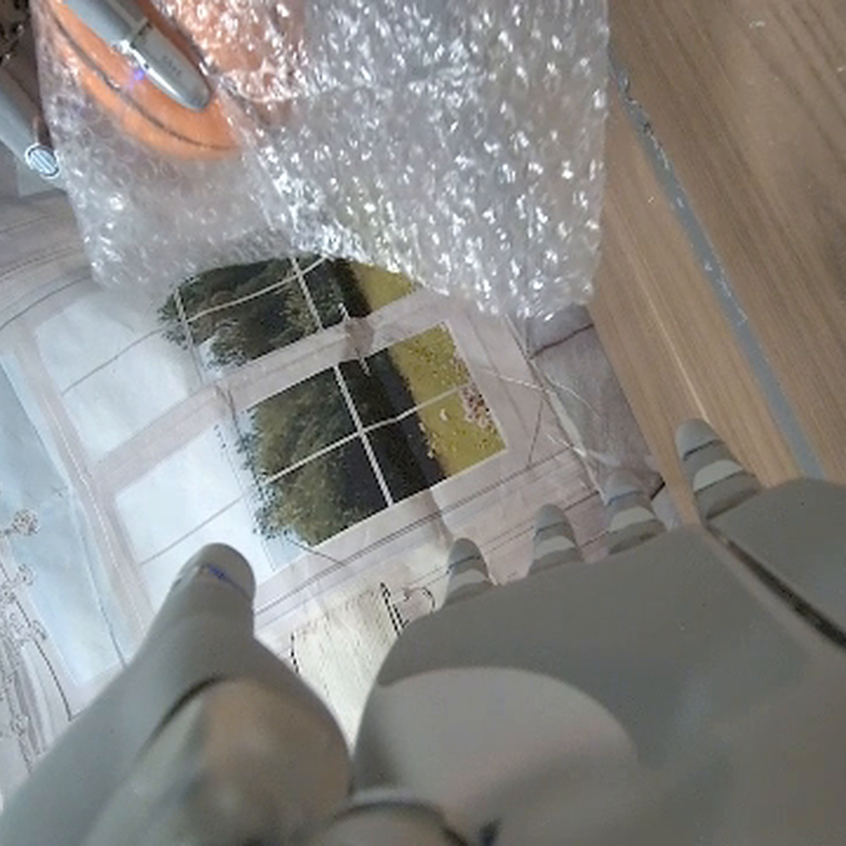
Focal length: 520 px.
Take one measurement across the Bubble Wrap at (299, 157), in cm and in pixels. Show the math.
True size ≈ 24.9 cm
Endpoints: (62, 157), (600, 157)
Size in pixels = 600 - 62 = 538 px
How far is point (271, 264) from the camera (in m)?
0.58
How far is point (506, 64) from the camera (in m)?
0.20
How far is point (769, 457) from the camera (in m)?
0.31
